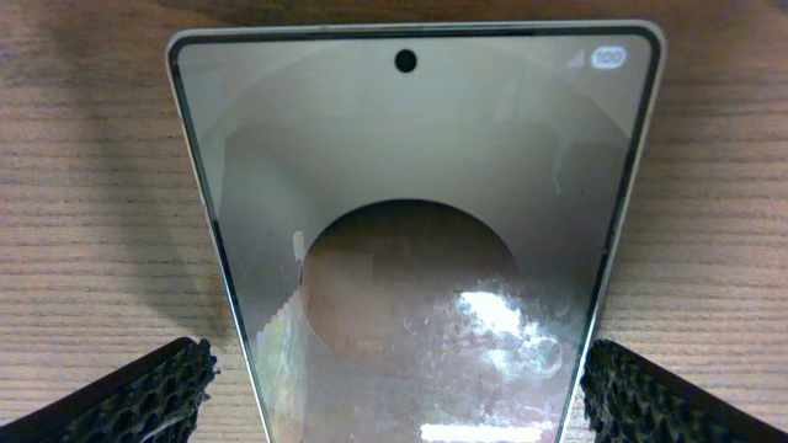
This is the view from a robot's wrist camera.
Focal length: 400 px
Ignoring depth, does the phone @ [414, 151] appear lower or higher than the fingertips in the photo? Higher
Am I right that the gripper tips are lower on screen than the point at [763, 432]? No
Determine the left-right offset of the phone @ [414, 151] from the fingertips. Right: 0.004 meters
